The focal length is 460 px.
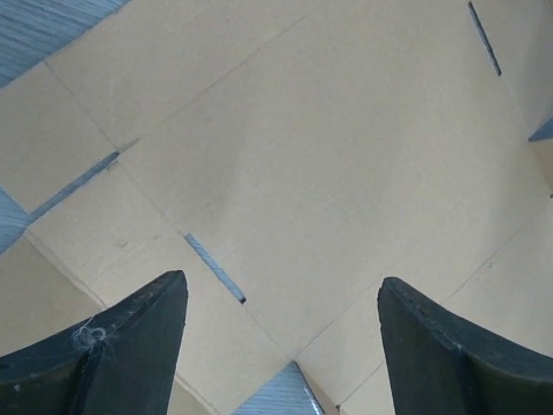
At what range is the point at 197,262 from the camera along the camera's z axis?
0.936 feet

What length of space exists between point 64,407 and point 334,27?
0.28 meters

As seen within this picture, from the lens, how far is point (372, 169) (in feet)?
1.05

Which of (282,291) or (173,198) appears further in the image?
(282,291)

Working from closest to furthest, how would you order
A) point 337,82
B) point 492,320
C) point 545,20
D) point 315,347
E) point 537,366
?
point 537,366 < point 337,82 < point 315,347 < point 545,20 < point 492,320

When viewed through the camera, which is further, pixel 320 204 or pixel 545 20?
pixel 545 20

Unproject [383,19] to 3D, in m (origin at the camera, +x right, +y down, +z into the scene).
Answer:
(0.071, -0.126, 0.306)

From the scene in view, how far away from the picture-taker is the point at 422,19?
31.7 cm

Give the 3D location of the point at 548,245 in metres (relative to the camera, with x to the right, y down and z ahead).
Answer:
(0.245, 0.034, 0.399)

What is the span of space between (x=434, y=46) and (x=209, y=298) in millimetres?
234

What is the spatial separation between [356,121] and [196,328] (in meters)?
0.17

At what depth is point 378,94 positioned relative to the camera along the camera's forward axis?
313mm

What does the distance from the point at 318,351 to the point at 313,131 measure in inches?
6.20

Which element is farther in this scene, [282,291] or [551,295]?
[551,295]

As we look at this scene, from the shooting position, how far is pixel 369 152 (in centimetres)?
31.7

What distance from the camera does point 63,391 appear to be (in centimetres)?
6.9

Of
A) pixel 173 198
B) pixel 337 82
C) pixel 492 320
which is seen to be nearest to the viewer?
pixel 173 198

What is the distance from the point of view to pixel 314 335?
12.76 inches

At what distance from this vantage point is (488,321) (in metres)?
0.39

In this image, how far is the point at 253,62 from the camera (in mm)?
279

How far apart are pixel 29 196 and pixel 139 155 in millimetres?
62

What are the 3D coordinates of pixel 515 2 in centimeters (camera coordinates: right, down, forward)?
(18.1, -15.5, 34.3)

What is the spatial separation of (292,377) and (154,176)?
0.17 meters
